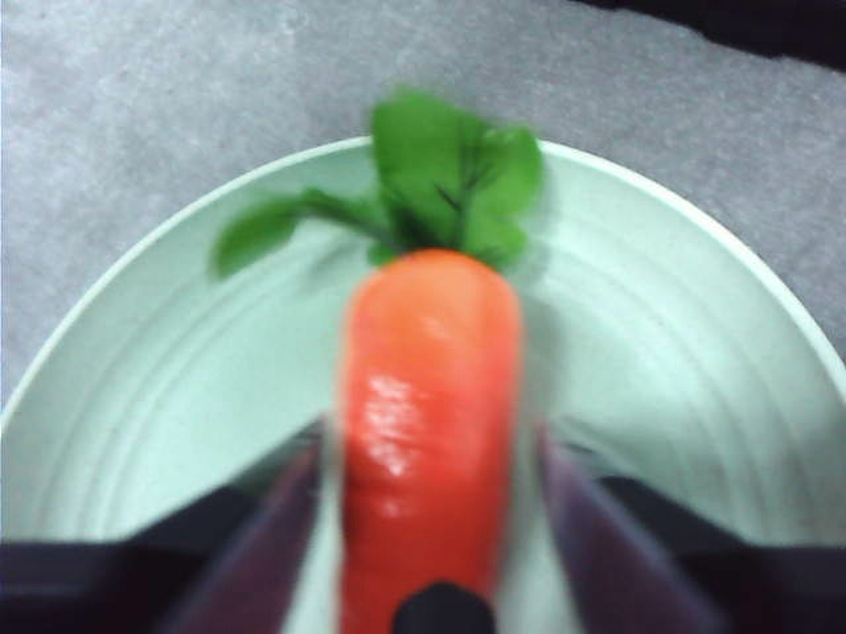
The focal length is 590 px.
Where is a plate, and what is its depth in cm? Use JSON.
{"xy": [677, 359], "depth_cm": 14.1}
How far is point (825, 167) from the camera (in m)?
0.16
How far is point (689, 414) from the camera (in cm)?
13.8
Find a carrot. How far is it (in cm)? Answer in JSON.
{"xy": [430, 370], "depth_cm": 12.0}
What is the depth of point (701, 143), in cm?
17.3
